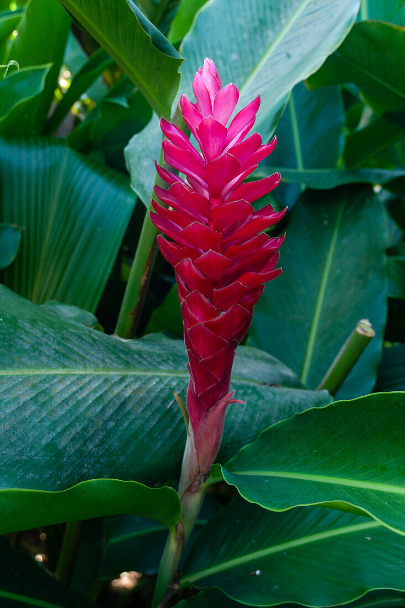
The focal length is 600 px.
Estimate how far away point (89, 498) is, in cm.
25.3
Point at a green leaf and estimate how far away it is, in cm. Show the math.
Location: (327, 287)
Edge pixels: (307, 385), (346, 188)
Apparent span = √((346 - 307)² + (385 - 188)²) = 201 px
Actual span ≈ 15.0 cm
Depth = focal length × actual span / apparent span = 600 × 15.0 / 201 = 44.8 cm
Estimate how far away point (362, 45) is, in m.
0.42
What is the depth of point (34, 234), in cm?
42.3
